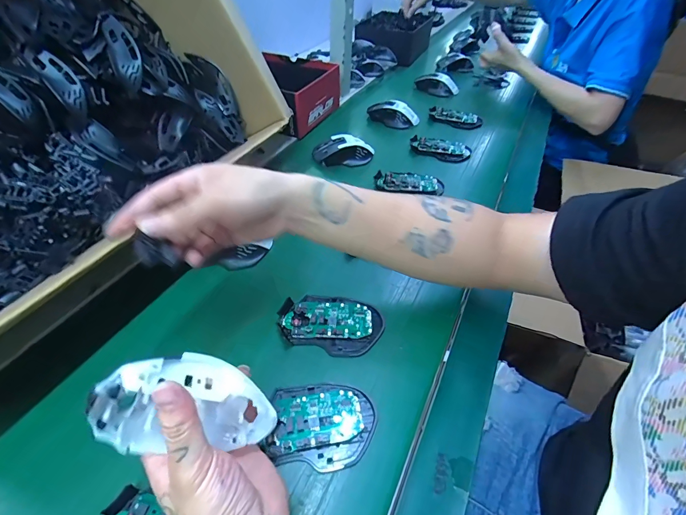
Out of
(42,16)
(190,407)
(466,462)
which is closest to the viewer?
(190,407)

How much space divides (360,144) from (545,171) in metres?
0.751

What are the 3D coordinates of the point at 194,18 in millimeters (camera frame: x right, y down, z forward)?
(-200, -322, 459)

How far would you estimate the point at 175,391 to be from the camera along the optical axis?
0.641ft

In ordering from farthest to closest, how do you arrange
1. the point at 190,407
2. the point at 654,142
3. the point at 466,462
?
the point at 654,142, the point at 466,462, the point at 190,407

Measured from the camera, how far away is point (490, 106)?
99.6cm

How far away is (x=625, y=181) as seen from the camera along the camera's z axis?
0.802 meters

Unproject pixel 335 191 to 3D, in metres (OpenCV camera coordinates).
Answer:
(-0.007, -0.059, 0.307)

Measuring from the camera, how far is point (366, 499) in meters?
0.283

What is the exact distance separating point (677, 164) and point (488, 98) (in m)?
0.870

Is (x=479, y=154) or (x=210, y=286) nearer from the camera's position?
(x=210, y=286)

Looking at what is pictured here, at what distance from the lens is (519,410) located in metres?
0.449

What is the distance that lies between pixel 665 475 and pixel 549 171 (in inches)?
40.93

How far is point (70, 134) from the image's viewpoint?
40.9cm

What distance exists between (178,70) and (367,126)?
0.384 m

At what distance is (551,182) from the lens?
1094 mm

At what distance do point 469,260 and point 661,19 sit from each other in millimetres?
843

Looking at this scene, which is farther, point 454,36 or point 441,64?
point 454,36

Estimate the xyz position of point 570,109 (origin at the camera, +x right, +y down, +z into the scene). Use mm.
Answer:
(498, -323, 745)

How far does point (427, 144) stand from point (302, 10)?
652 mm

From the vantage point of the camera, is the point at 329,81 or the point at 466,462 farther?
the point at 329,81

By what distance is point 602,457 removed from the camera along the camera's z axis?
39.0cm
